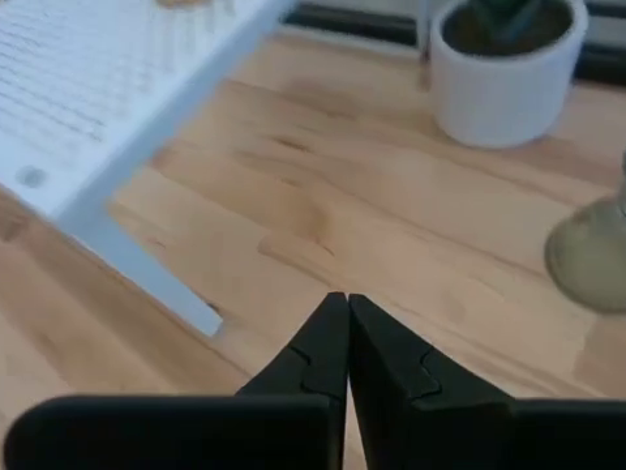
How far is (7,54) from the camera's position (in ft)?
0.85

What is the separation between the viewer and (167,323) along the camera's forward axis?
31.1cm

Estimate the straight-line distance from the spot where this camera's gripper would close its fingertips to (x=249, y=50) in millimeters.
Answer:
159

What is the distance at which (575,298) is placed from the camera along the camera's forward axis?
24.8 cm

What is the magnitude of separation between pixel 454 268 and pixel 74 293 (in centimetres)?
30.0

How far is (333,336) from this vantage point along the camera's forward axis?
0.08 metres

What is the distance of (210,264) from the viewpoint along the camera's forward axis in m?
0.33

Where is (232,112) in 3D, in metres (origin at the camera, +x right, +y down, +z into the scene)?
(-0.080, -0.121, 0.423)

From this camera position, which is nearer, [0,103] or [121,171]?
[121,171]

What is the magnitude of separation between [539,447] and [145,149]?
0.607 feet

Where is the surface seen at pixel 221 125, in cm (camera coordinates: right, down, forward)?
(-9.0, -10.7, 41.7)

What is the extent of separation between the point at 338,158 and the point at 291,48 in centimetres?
17.5

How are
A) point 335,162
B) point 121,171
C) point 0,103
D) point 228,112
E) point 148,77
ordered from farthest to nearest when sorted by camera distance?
point 228,112, point 335,162, point 0,103, point 148,77, point 121,171

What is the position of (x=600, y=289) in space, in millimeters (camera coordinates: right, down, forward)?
(161, 30, 238)

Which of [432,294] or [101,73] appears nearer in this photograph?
[101,73]

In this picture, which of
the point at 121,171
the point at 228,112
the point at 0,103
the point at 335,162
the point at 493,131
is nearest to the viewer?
the point at 121,171

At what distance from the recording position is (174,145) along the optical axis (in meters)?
0.42

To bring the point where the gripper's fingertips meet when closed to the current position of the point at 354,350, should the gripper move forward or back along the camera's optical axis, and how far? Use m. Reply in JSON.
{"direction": "back", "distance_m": 0.024}

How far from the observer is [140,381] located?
0.29 meters

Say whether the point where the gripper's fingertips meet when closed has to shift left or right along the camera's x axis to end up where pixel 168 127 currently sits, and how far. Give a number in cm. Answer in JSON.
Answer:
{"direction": "left", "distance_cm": 7.5}

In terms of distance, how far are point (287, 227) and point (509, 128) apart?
0.578 feet

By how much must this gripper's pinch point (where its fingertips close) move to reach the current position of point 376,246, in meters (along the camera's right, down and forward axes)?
(0.035, -0.011, 0.194)

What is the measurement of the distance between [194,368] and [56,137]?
16.9cm

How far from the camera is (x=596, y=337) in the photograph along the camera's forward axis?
0.780 ft

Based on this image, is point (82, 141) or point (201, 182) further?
point (201, 182)

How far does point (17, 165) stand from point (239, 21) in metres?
0.12

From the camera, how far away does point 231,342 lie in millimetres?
291
